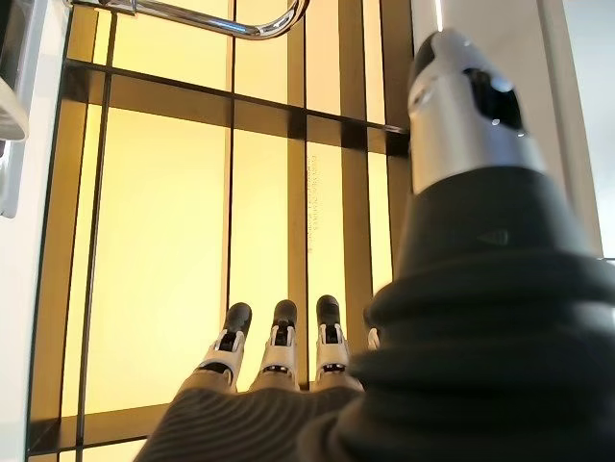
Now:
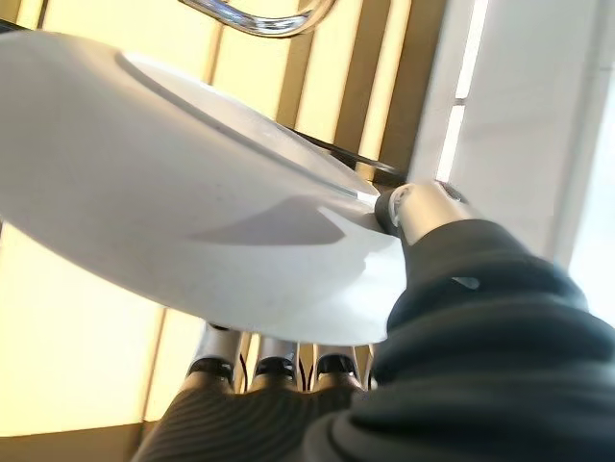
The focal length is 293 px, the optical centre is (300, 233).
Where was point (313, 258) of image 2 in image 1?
out of view
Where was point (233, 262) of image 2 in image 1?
out of view
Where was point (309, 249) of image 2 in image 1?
out of view
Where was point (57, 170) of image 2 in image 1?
out of view
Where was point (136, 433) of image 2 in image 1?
hidden
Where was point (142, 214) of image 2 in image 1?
out of view
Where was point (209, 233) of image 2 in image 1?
out of view
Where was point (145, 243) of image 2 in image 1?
out of view
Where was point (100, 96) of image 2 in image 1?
out of view
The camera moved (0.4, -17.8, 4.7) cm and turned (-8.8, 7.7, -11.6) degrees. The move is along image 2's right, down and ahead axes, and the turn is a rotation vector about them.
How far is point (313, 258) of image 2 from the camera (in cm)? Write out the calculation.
Same point in image 1: out of view, so can't triangulate
Depth by eye ≈ 8.8 cm
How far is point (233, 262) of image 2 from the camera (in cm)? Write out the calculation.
Same point in image 1: out of view, so can't triangulate
Depth by eye ≈ 8.3 cm
